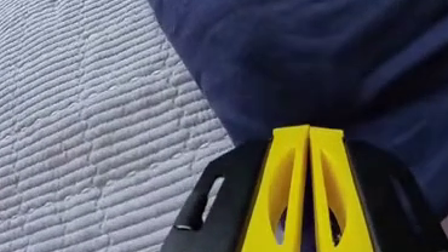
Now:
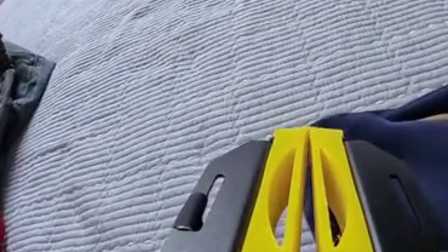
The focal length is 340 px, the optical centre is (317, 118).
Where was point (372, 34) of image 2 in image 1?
out of view
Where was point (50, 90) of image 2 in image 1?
out of view
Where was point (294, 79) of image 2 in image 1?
out of view
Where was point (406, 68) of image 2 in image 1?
out of view
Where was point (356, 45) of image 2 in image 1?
out of view
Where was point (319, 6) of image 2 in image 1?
out of view
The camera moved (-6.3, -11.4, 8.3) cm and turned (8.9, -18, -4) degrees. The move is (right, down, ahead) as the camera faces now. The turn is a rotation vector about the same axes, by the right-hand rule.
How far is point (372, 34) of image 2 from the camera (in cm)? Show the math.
Same point in image 1: out of view, so can't triangulate
Estimated depth ≈ 31.9 cm
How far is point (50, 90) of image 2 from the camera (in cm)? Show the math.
Same point in image 1: out of view, so can't triangulate
Estimated depth ≈ 42.8 cm
